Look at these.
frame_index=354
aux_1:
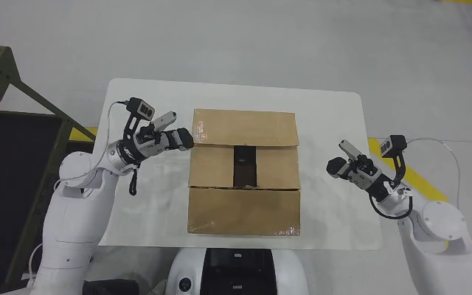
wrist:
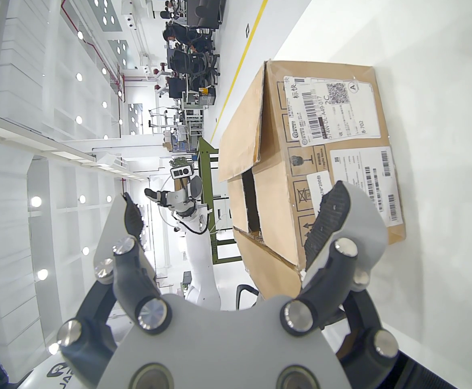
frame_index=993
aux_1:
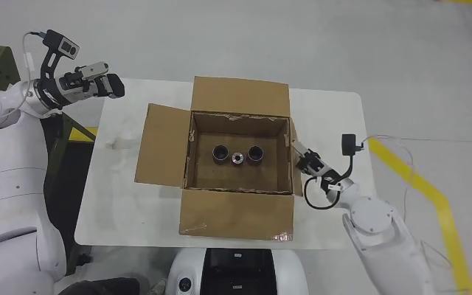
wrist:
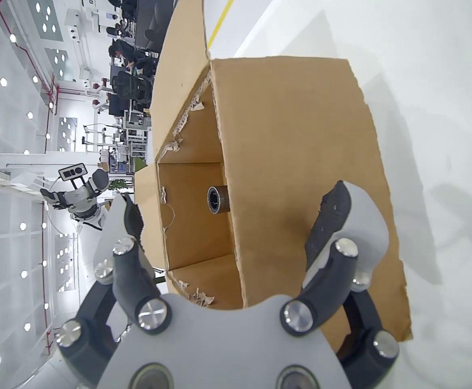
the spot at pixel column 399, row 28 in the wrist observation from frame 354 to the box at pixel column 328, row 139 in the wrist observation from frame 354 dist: 6.3 inches
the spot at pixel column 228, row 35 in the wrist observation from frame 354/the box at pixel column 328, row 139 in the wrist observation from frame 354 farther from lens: The spot at pixel column 228, row 35 in the wrist observation from frame 354
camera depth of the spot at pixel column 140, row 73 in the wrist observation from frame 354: 228.6 inches
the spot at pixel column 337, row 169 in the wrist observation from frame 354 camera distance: 8.8 inches
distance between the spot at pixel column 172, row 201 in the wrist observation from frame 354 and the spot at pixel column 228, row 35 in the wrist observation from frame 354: 128.8 inches
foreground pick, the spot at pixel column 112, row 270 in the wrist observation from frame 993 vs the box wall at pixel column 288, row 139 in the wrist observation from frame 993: The spot at pixel column 112, row 270 in the wrist observation from frame 993
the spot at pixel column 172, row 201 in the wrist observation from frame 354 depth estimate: 20.2 inches
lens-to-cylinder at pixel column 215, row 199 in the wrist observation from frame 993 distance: 14.2 inches
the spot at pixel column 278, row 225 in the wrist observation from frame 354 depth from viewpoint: 9.5 inches
